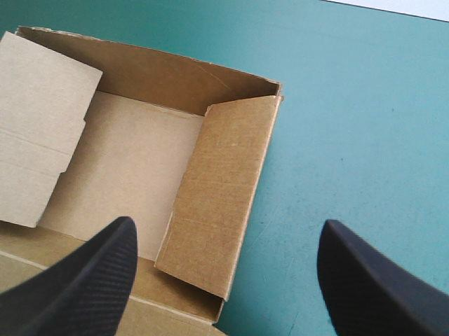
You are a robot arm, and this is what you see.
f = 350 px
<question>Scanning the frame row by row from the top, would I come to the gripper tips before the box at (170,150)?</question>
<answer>No</answer>
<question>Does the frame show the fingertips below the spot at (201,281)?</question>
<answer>No</answer>
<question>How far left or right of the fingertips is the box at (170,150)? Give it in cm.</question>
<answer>Left by 6.6 centimetres</answer>
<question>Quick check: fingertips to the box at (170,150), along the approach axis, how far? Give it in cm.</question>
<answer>28.6 centimetres</answer>
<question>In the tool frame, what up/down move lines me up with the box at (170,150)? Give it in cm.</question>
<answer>Down by 7.2 centimetres</answer>
